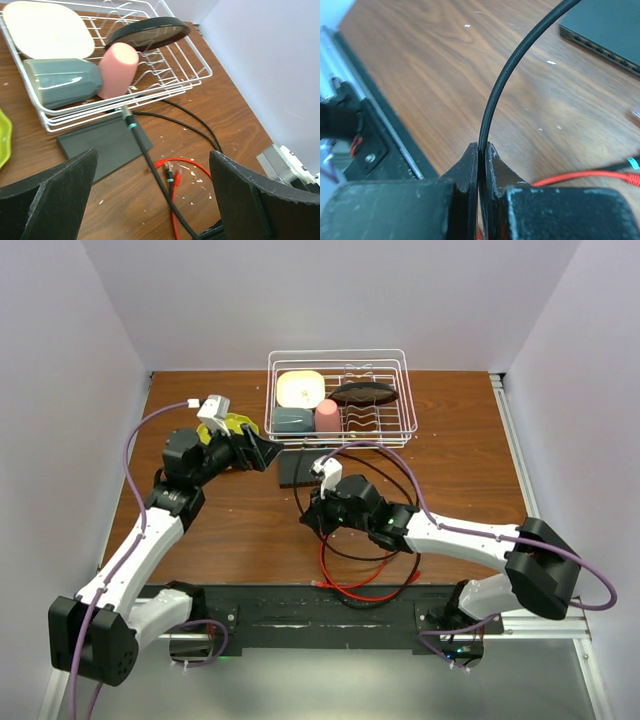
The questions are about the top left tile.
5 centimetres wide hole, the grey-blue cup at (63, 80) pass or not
No
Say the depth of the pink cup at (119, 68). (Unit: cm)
Roughly 34.7 centimetres
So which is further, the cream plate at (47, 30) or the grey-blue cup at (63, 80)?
The cream plate
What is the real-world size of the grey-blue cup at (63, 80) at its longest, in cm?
Roughly 11.0 centimetres
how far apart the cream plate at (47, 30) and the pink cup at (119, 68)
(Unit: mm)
Roughly 194 millimetres
